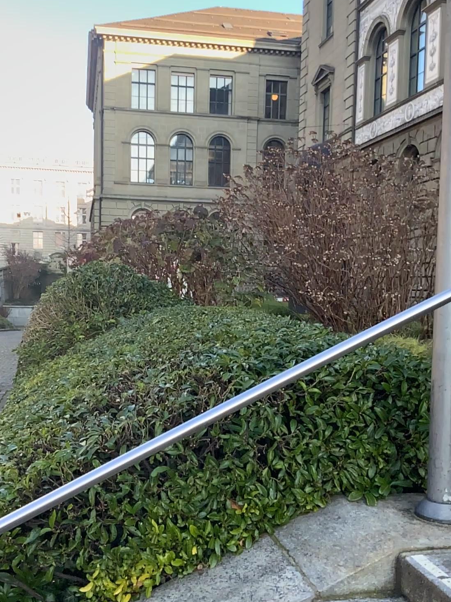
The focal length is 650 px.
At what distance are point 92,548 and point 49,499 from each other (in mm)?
1146

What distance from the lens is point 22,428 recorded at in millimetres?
3612

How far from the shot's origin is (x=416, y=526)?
102 inches

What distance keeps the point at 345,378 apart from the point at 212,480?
79 cm

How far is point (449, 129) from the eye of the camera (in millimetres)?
2688

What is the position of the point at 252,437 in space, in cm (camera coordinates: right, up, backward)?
(12, -62, -293)

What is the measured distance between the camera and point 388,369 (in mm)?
3173

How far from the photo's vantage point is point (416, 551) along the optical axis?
7.84ft

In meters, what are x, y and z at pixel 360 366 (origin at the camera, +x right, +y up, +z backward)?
(0.65, -0.32, -3.15)

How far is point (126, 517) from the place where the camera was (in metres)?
2.83

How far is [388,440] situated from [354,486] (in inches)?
12.3

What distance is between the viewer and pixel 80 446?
2.90 metres

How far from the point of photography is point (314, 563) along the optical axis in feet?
8.27

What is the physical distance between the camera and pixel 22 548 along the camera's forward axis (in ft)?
9.24

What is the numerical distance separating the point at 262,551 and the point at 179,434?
734 mm

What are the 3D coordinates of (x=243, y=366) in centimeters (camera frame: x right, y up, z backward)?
(10, -35, -345)
